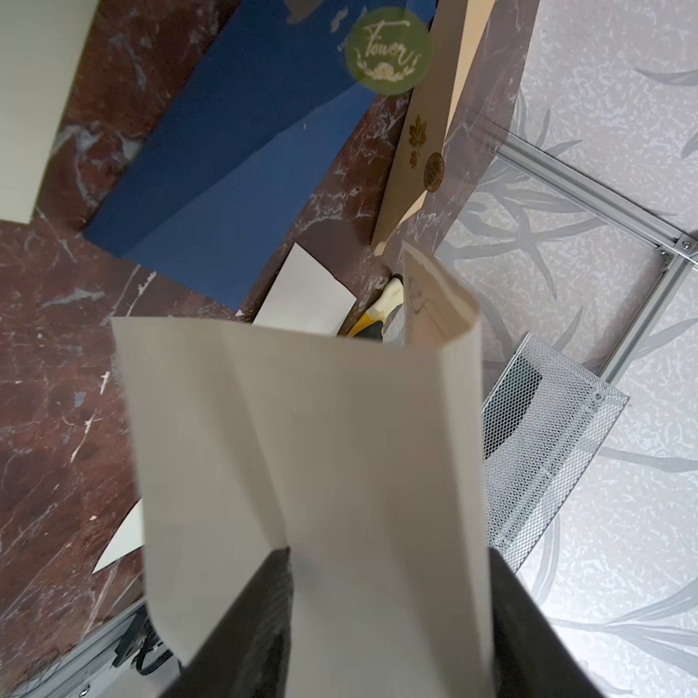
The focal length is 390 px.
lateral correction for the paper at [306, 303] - left
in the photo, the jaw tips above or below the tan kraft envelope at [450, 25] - below
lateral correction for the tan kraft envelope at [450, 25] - right
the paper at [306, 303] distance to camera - 326 millimetres
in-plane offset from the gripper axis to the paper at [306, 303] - 64 millimetres left, 29 millimetres down
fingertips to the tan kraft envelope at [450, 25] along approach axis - 247 millimetres
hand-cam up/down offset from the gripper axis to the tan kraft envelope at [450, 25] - 147 millimetres up
